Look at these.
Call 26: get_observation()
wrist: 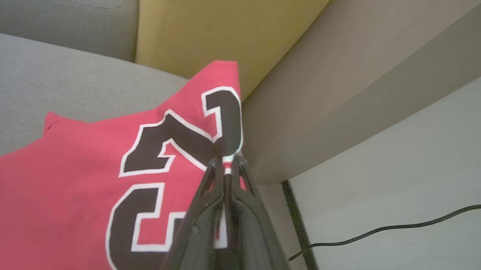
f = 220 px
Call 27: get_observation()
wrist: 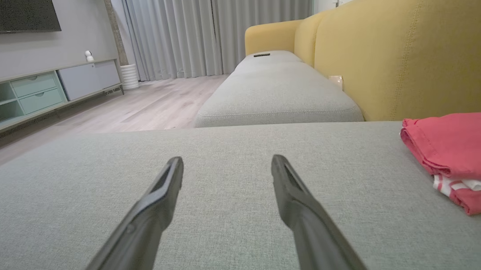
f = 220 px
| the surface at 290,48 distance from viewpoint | 276 cm |
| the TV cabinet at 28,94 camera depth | 174 cm |
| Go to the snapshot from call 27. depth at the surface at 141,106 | 231 cm |
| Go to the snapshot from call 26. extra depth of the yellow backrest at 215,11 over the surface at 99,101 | 12 cm |
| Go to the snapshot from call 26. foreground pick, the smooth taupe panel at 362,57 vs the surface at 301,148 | the smooth taupe panel at 362,57 |
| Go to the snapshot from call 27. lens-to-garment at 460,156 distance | 26 cm |
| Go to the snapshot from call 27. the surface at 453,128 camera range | 30 cm |
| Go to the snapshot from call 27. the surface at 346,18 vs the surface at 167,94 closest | the surface at 346,18 |
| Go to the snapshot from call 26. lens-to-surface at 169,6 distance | 37 cm |
